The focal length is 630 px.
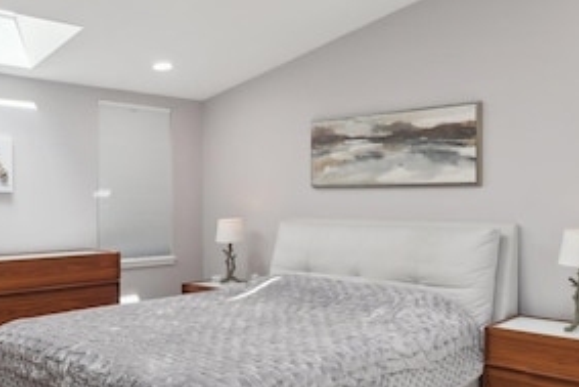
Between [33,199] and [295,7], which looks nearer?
[295,7]

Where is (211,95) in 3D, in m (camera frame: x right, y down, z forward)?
(-0.70, -0.90, 5.88)

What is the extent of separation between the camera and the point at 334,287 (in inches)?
155

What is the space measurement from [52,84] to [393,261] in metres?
3.07

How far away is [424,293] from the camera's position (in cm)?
363

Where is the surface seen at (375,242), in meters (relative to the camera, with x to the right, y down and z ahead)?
(0.59, 0.33, 4.16)

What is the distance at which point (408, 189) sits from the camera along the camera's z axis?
14.3 ft

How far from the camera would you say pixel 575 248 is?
3.18 metres

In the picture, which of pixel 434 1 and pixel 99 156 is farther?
pixel 99 156

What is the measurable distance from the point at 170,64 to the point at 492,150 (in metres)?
2.54

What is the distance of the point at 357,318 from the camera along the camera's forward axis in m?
3.39

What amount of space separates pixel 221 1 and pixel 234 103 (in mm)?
1832

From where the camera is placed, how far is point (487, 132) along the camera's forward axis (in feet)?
12.9

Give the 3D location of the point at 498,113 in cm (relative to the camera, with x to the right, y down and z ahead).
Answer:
(132, -50, 388)

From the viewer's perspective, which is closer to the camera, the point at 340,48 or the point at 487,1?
the point at 487,1

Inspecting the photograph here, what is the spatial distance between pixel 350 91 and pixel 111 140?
2.12 meters

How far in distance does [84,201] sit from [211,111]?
1440mm

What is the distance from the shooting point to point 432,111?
4171mm

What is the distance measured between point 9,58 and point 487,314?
374 cm

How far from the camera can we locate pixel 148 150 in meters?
5.68

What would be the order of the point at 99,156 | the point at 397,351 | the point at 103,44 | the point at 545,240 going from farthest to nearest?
1. the point at 99,156
2. the point at 103,44
3. the point at 545,240
4. the point at 397,351

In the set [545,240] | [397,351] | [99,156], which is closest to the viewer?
[397,351]

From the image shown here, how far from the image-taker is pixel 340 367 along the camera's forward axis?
2535 millimetres
